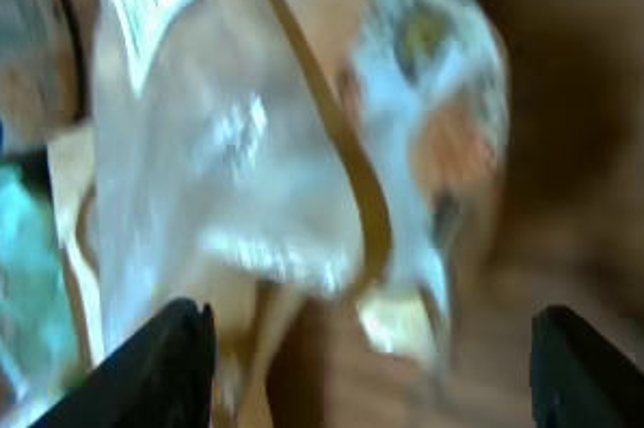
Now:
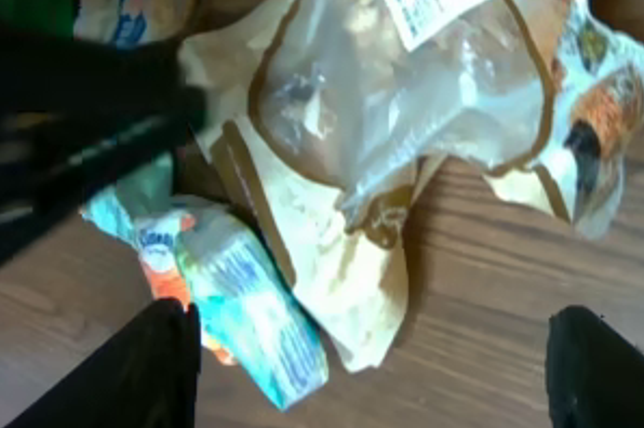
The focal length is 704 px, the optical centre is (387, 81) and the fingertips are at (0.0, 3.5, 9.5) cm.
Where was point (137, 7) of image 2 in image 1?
out of view
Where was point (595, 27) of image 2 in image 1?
[429, 3]
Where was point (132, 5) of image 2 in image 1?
out of view
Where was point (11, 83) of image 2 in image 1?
out of view
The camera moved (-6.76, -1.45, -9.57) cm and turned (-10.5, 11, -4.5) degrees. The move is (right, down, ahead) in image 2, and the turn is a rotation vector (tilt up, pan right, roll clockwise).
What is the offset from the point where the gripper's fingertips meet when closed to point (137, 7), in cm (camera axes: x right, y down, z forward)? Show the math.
In image 1: out of view, so can't triangulate
Estimated depth ≈ 28.8 cm
Right of the camera = (x - centre x) * depth / focal length = (137 - 387) * 28.8 / 704 = -10.2 cm
Down from the camera = (y - centre y) * depth / focal length = (7 - 81) * 28.8 / 704 = -3.0 cm
From the fingertips = (right, down, depth) - fingertips = (-10.2, -3.0, 28.8) - (0.0, 3.5, 9.5) = (-10.2, -6.5, 19.3) cm
Between the fingers? no
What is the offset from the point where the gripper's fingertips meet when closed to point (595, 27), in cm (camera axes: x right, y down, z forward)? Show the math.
In image 1: (429, 3)
Lens distortion: small
Corrected for the turn = (429, 3) rotated by (10.5, -11, 4.5) degrees = (304, -135)
Disparity in x = 304 - 595 = -291 px
Pixels from centre = 304 - 387 = -83 px
Depth = (focal length * move right - pixels from centre * move ahead) / disparity = (704 * (-6.76) - (-83) * (-9.57)) / (-291) = (-4759.04 - 794.31) / (-291) = -5553.35 / (-291) = 19.1 cm
Right of the camera = (x - centre x) * depth / focal length = (595 - 387) * 19.1 / 704 = 5.6 cm
Down from the camera = (y - centre y) * depth / focal length = (27 - 81) * 19.1 / 704 = -1.5 cm
From the fingertips = (right, down, depth) - fingertips = (5.6, -1.5, 19.1) - (0.0, 3.5, 9.5) = (5.6, -5.0, 9.6) cm
Between the fingers? no
